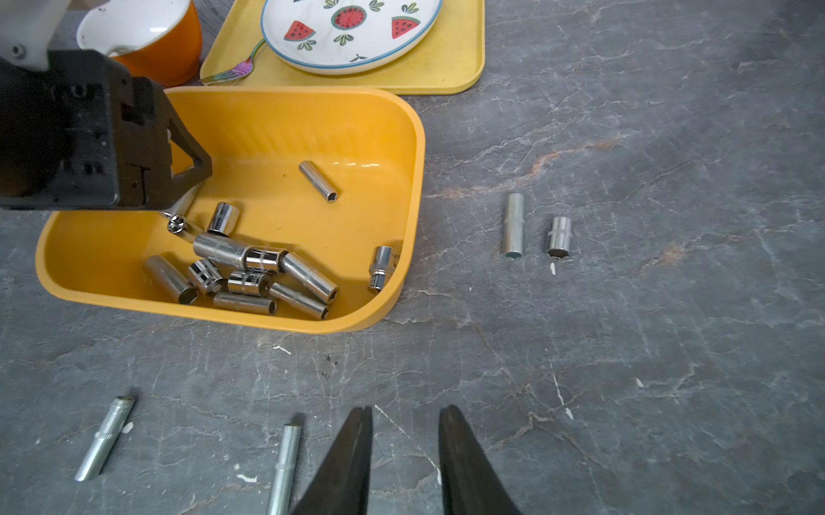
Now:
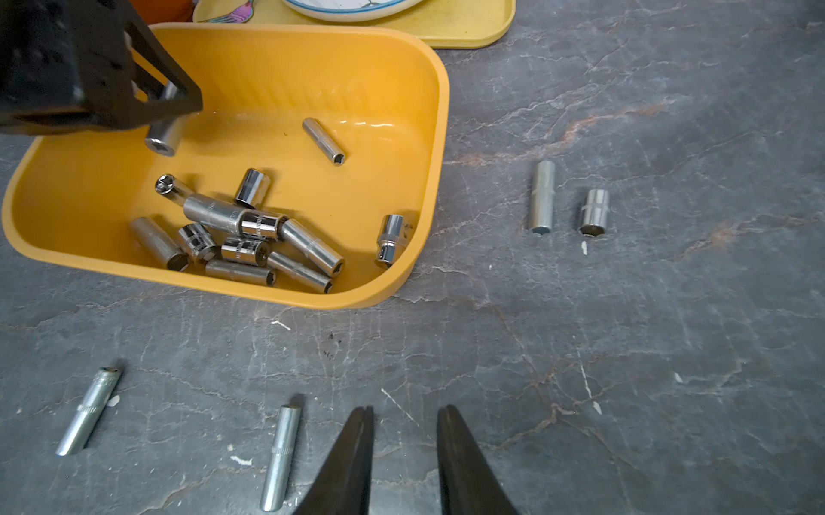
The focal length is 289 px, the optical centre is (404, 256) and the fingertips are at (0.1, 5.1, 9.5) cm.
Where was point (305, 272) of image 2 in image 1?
[304, 300]
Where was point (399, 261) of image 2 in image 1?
[387, 286]
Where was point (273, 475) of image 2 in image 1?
[277, 489]
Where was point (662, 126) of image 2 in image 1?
[617, 158]
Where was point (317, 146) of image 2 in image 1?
[312, 186]
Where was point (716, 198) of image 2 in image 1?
[666, 220]
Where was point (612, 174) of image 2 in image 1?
[575, 202]
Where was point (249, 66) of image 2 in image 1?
[251, 120]
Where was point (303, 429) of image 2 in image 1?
[304, 446]
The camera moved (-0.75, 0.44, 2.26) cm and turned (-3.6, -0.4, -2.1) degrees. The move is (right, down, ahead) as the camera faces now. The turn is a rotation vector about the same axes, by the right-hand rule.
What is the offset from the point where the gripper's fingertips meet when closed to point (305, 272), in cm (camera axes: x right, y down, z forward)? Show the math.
Same point in image 1: (304, 300)
Lens distortion: small
With the camera's turn undone = (304, 300) rotated by (3.6, 0.4, 2.1) degrees = (306, 278)
Disparity in y = 278 - 272 = 6 px, too small to triangulate
Estimated depth ≈ 18.8 cm
Right of the camera = (x - centre x) * depth / focal length = (305 - 404) * 18.8 / 289 = -6.4 cm
Down from the camera = (y - centre y) * depth / focal length = (272 - 256) * 18.8 / 289 = 1.0 cm
From the fingertips = (right, down, depth) - fingertips = (-6.4, 1.0, 18.8) - (0.1, 5.1, 9.5) = (-6.5, -4.1, 9.3) cm
Would the fingertips close on that exact spot? no
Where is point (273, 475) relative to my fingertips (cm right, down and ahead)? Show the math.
Same point in image 1: (277, 489)
Lens distortion: small
With the camera's turn undone = (277, 489) rotated by (3.6, 0.4, 2.1) degrees = (277, 455)
Disparity in y = 455 - 475 = -20 px
Pixels from centre = 455 - 256 = 199 px
Depth = (focal length * move down - pixels from centre * move ahead) / disparity = (289 * 0.44 - 199 * 2.26) / (-20) = (127.16 - 449.74) / (-20) = -322.58 / (-20) = 16.1 cm
Right of the camera ≈ -7.3 cm
Down from the camera ≈ 11.4 cm
From the fingertips = (right, down, depth) - fingertips = (-7.3, 11.4, 16.1) - (0.1, 5.1, 9.5) = (-7.4, 6.3, 6.6) cm
Would the fingertips close on that exact spot? no
